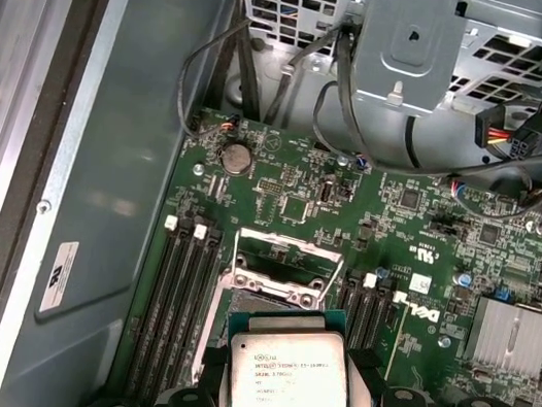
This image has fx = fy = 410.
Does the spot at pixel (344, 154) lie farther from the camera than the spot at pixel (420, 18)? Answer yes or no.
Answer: Yes
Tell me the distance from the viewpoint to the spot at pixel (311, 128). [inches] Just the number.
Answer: 11.9
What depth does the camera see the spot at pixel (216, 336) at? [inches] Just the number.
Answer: 10.9
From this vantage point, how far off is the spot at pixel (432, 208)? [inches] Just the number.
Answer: 11.2
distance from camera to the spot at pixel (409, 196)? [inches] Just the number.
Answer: 11.2
